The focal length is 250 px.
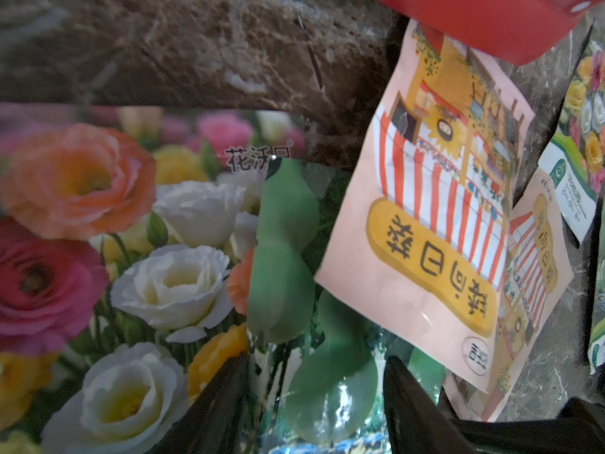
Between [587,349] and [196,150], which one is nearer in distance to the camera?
[196,150]

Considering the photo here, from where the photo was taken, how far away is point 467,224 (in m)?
0.115

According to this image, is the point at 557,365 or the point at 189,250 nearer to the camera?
the point at 189,250

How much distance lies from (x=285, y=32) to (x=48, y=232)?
10.2 centimetres

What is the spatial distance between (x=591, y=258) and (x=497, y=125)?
0.747ft

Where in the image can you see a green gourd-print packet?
[285,256]

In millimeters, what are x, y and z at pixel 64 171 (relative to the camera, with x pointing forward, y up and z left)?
(76, 15, 68)

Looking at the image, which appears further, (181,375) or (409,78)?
(409,78)

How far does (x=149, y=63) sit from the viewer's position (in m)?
0.083

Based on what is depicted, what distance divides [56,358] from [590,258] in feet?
1.346

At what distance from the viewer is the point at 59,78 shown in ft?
0.244

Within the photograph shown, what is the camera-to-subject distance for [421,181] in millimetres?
105

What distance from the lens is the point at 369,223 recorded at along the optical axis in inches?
3.56

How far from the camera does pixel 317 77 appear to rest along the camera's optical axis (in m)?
0.108

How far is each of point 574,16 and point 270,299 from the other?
192 millimetres

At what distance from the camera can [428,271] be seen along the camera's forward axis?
0.322 feet

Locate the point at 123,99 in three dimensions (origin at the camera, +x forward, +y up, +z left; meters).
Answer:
(0.081, 0.037, 0.055)

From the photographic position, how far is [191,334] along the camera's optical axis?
0.092 meters
